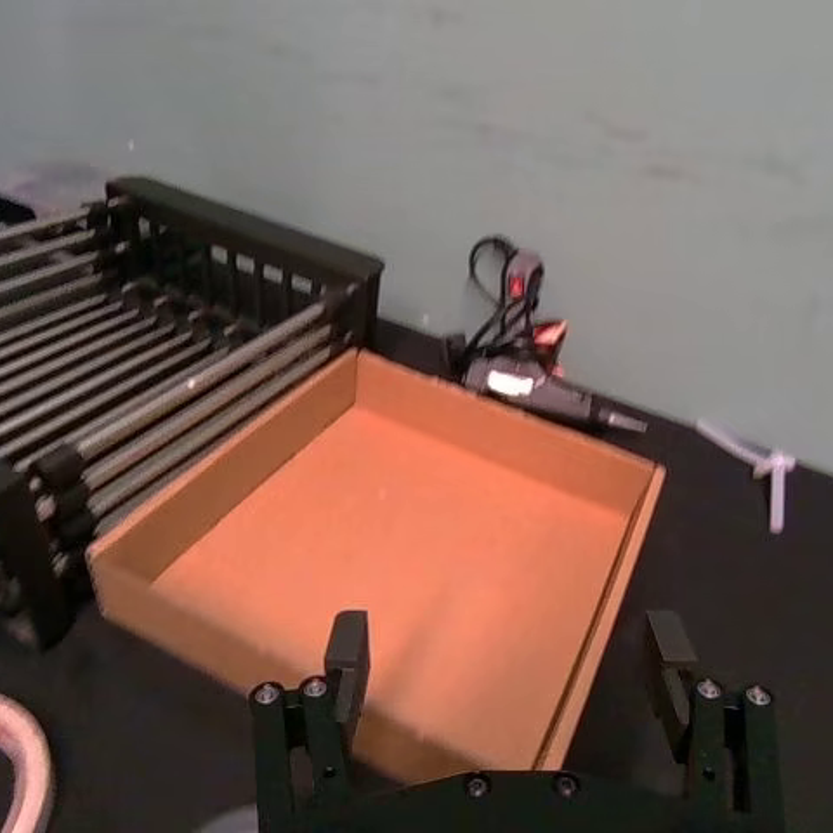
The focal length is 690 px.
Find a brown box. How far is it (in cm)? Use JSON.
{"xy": [387, 493], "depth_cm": 38.0}
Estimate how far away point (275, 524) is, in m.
0.349
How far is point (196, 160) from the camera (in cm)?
55.3
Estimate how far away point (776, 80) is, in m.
0.363
